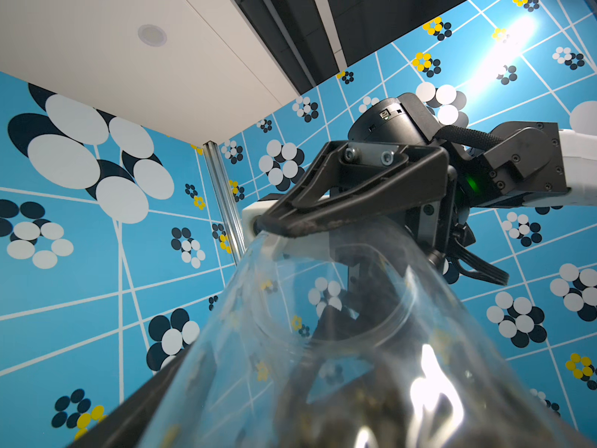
Input: How far is the point at (567, 115) from where the picture was taken?
A. 135 mm B. 306 mm C. 461 mm D. 203 mm
Output: C.
Input: Measure the straight-line distance from the point at (590, 100) to the point at (567, 115).
A. 201 mm B. 100 mm C. 50 mm
Output: C.
Input: Where along the depth axis is the point at (587, 261), counting from the camera?
A. 461 mm B. 746 mm
Output: A.
Input: How far into the scene is the point at (569, 279), counting from the camera?
A. 150 mm B. 471 mm C. 220 mm D. 322 mm
Output: B.
Input: For the log: distance between the point at (569, 279) and the point at (167, 274)?
A. 385 mm B. 828 mm
Output: B.
